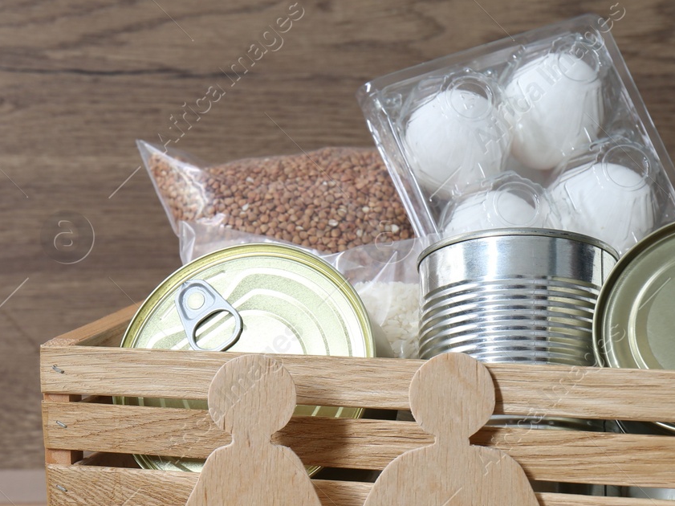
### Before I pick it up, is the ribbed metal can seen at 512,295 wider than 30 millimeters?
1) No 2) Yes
2)

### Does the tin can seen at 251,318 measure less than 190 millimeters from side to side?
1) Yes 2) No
1)

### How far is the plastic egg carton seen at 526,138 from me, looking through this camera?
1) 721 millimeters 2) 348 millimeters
1)

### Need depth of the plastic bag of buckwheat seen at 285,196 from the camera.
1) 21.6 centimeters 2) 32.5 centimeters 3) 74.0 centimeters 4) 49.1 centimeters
3)

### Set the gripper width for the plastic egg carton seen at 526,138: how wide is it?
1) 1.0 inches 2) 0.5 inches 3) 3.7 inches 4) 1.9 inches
3)

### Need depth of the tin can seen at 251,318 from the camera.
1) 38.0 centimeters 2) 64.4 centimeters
2)

